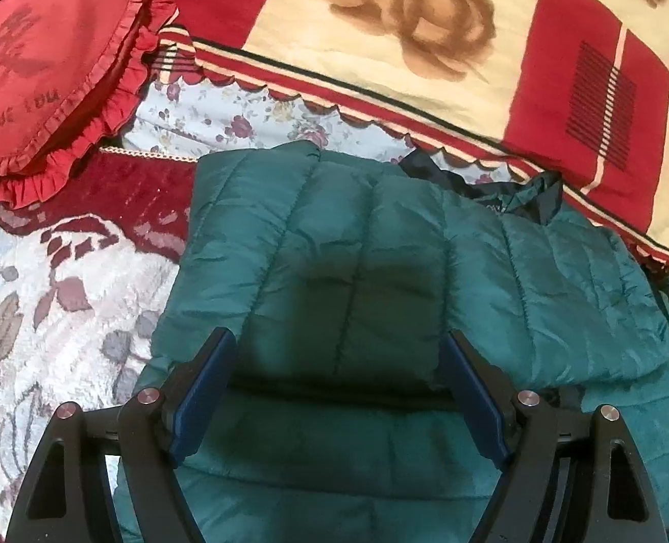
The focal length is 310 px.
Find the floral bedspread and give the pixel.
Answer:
[25, 309]

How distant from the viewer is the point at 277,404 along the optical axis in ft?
0.442

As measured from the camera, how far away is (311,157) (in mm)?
244

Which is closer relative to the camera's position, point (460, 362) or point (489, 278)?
point (460, 362)

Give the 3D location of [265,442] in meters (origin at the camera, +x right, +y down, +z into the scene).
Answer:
(-0.031, 0.076, 0.123)

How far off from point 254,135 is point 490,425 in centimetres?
31.2

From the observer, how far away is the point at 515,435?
6.2 centimetres

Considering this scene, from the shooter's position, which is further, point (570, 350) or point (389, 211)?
point (389, 211)

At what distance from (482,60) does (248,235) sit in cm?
28.0

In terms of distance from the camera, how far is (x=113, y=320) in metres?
0.177

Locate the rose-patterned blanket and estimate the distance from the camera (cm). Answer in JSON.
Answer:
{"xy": [392, 8], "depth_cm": 22.6}

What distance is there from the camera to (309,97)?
0.265m

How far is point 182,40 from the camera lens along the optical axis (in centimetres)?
24.5

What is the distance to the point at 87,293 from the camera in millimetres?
196

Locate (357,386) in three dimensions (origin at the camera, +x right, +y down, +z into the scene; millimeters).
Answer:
(10, 52, 135)

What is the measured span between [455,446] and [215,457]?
112 mm

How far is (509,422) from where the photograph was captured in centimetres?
6.5

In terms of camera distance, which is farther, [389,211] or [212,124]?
[212,124]

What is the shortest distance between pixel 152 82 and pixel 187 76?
1.91 inches
